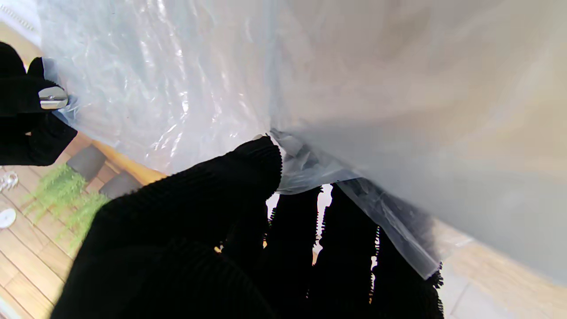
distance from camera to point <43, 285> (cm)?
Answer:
About 34.0 cm from the camera.
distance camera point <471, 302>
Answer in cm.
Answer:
Somewhere near 38.4 cm.
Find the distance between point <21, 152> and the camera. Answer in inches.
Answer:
Maybe 7.0 in.
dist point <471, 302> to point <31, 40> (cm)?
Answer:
About 89.5 cm.
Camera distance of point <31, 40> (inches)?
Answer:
About 17.4 in.
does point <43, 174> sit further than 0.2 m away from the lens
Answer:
yes
